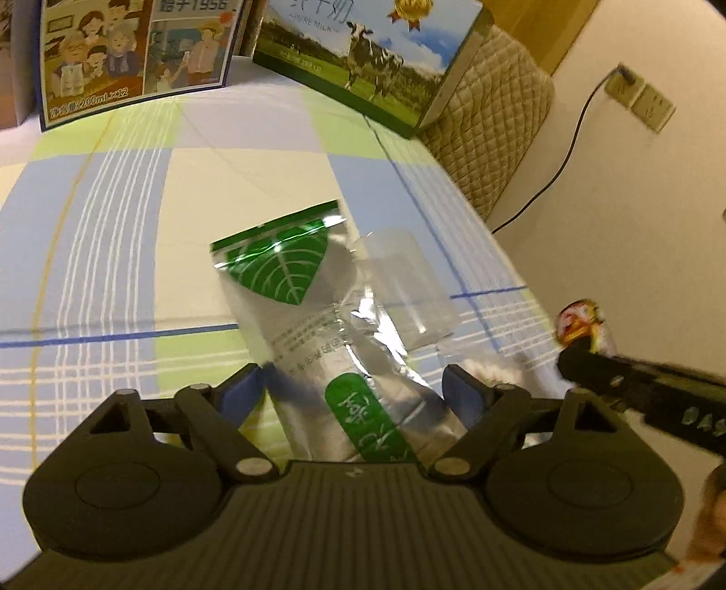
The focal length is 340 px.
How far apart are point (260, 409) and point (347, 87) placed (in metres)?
0.392

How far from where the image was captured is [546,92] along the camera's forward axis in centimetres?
59.7

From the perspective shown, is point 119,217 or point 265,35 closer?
point 119,217

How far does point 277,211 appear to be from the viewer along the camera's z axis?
0.786ft

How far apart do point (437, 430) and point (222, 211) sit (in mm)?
193

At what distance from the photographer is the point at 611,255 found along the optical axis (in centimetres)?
58.5

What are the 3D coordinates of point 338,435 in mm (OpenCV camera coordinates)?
(-6, 60, 129)

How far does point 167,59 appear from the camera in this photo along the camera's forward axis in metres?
0.248

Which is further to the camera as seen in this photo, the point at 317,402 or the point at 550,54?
the point at 550,54

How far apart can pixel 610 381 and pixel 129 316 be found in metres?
0.259

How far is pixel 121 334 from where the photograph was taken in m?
0.146

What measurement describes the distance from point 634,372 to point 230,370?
0.694 feet

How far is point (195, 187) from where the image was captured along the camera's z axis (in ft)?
0.737

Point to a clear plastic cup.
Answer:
[399, 285]

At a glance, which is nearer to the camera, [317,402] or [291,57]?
[317,402]

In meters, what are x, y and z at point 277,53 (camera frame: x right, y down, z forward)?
(-0.109, -0.331, 0.385)

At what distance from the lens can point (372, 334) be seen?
141 millimetres

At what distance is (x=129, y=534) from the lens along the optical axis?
35 mm
